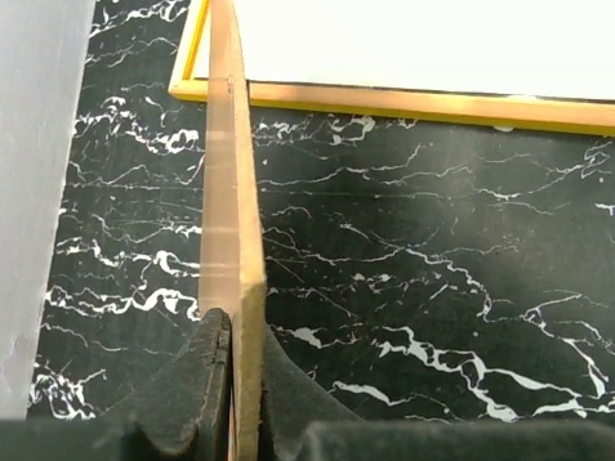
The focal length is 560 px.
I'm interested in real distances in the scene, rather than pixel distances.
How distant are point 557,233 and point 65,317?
51.3cm

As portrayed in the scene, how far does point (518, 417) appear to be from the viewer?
1.316ft

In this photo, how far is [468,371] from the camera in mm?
422

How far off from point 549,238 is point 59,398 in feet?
1.726

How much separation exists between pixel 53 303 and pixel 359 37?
0.450 meters

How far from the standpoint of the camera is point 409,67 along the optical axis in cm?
48.1

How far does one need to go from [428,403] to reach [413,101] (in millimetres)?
239

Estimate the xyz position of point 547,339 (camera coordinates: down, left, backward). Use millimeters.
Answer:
(76, -165, -404)

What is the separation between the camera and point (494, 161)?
1.448 ft

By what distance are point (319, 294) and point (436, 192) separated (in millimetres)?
128

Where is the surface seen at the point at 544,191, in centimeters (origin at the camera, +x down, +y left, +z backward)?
(-2.8, -16.9, -42.3)

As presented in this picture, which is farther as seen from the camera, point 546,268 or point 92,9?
point 92,9

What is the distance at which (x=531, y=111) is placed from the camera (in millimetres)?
425

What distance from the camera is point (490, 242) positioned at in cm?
43.2

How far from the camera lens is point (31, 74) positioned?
0.624m

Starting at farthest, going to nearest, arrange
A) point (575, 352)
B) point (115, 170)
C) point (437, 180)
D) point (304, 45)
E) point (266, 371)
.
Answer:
point (115, 170), point (304, 45), point (437, 180), point (575, 352), point (266, 371)

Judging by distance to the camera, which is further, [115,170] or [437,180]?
[115,170]

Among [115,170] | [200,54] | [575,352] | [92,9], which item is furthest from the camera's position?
[92,9]

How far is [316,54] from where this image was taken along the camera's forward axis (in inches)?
20.64

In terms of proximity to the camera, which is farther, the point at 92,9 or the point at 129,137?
the point at 92,9

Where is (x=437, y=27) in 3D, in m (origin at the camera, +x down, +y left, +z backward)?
(-0.165, -0.105, -0.476)

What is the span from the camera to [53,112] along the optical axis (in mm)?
651

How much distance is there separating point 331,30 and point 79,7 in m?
0.356
